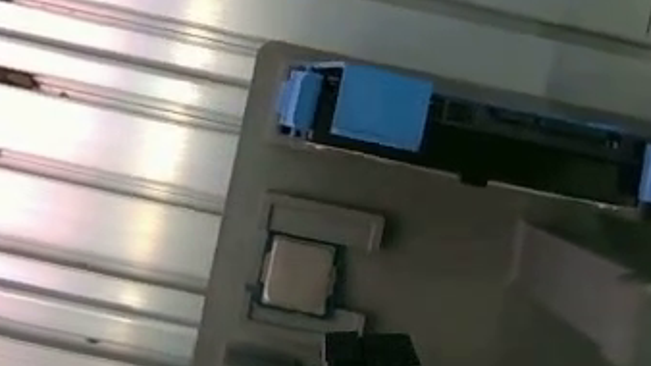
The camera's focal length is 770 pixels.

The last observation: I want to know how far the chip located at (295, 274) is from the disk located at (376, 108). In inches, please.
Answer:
Looks like 6.5 inches.
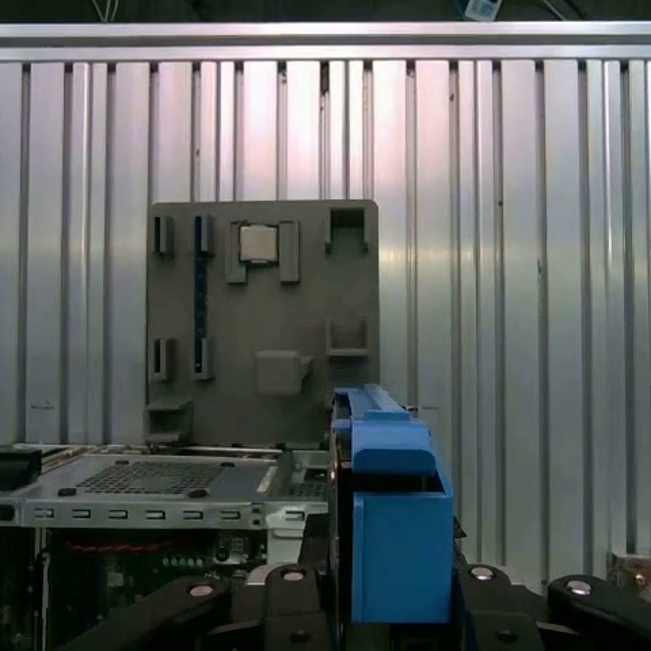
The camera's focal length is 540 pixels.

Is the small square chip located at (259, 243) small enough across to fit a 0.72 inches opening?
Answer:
No
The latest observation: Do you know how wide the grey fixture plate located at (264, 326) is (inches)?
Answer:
Probably around 8.2 inches.
